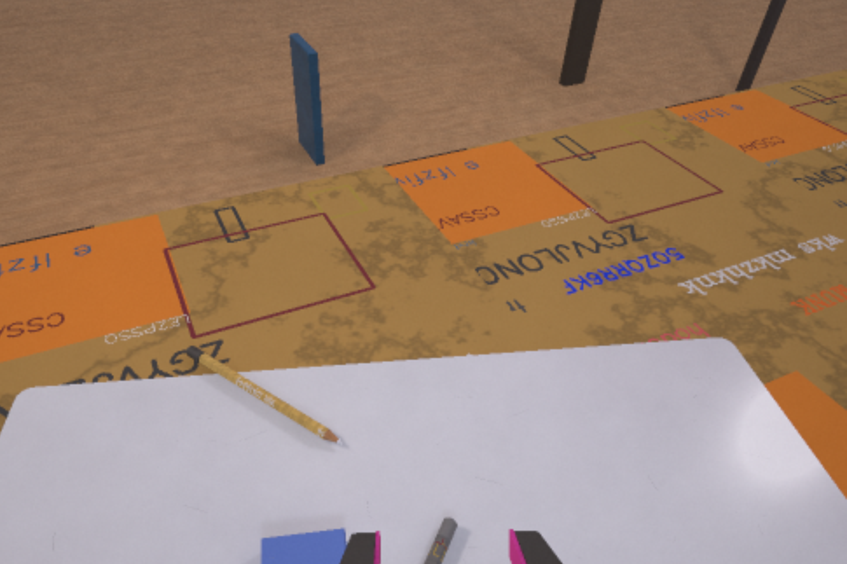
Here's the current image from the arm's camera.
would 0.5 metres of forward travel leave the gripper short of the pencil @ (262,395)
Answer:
No.
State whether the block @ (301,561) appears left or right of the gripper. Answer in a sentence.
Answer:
With respect to the fingers, the block @ (301,561) is located on the left.
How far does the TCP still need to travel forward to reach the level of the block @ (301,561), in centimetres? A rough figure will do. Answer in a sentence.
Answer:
Ignoring sideways offset, the block @ (301,561) is ahead of the fingertips along the gripper's axis by 18 centimetres.
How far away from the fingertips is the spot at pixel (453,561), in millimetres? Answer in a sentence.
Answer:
From the fingertips, the distance to the spot at pixel (453,561) comes to 226 millimetres.
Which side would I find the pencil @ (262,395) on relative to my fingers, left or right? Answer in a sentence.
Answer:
Relative to the gripper, the pencil @ (262,395) is on the left.
